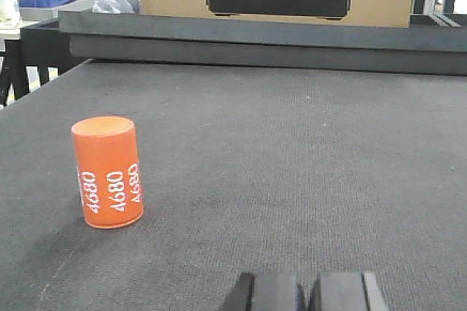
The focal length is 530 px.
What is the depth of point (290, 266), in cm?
38.5
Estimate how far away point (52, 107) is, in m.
0.710
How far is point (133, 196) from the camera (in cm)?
42.8
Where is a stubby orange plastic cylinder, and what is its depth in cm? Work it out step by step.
Location: (104, 140)
Edge pixels: (101, 116), (114, 228)
Span in the image = √((114 − 101)² + (228 − 116)²) = 113 px
Actual span ≈ 9.0 cm
Depth = focal length × actual span / span in the image = 530 × 9.0 / 113 = 42.2 cm
